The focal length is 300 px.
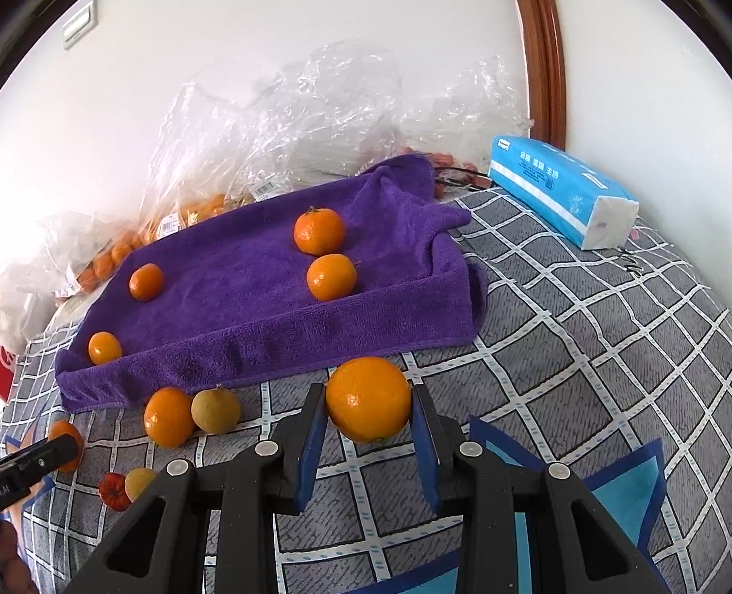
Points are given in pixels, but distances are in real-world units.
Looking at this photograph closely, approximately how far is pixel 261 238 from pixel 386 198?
0.440 feet

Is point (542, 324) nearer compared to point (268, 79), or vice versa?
point (542, 324)

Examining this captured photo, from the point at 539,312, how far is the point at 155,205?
48.5 cm

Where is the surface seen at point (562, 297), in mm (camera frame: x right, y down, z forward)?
(129, -2, 166)

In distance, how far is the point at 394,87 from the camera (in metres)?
0.26

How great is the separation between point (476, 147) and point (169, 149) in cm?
44.1

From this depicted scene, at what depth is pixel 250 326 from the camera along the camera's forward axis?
0.15m

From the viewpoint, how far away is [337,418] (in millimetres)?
102

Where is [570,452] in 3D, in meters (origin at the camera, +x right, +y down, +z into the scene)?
(0.095, 0.070, 0.100)

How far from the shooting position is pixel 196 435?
14.1 cm

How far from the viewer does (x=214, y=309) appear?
0.22 m

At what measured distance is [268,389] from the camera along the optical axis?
6.37 inches

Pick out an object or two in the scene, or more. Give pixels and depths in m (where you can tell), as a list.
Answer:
- small red fruit (113, 491)
- blue tissue pack (557, 190): 0.215 m
- grey checked cover (606, 336): 0.139 m
- purple towel (247, 297): 0.227 m
- yellowish fruit (216, 412): 0.135 m

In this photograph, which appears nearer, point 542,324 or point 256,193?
point 542,324

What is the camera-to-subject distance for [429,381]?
0.488ft

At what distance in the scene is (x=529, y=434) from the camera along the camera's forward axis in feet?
0.37

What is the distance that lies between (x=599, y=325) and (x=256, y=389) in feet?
0.71

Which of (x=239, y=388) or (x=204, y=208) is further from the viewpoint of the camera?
(x=204, y=208)
